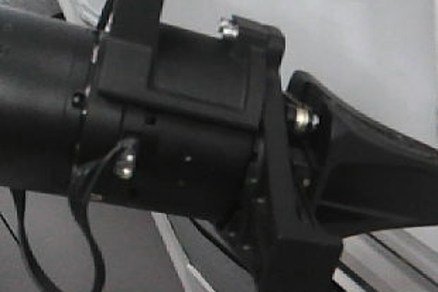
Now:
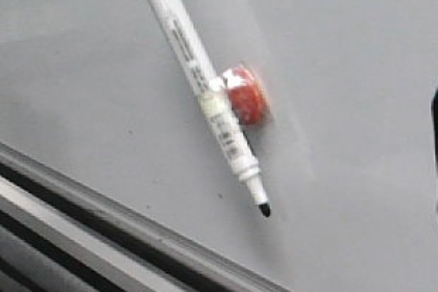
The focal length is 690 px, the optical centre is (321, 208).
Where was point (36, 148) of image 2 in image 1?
hidden
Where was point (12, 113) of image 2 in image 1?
hidden
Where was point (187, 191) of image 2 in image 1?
hidden
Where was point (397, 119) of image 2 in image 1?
out of view
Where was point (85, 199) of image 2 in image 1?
hidden
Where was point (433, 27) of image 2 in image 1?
out of view
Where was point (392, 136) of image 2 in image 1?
out of view
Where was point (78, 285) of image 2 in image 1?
hidden
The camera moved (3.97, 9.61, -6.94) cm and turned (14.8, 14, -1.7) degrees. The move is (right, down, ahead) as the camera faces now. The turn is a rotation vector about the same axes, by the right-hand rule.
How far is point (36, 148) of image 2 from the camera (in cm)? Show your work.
Same point in image 1: hidden, so can't triangulate
Depth by eye ≈ 57.1 cm
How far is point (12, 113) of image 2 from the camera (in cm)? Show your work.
Same point in image 1: hidden, so can't triangulate
Depth by eye ≈ 58.3 cm
